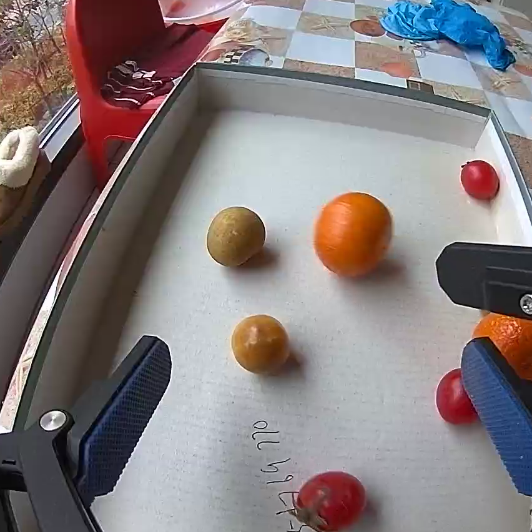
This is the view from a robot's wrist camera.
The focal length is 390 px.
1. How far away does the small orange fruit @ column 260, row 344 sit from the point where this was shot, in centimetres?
approximately 13.4cm
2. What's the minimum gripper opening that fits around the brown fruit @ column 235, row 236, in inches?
approximately 1.0in
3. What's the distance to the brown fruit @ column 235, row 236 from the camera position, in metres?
approximately 0.161m
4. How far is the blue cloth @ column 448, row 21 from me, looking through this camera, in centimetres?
approximately 37.6cm
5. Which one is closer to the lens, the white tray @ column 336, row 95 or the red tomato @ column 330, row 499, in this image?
the red tomato
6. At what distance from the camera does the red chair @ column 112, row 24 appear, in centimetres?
approximately 69.1cm
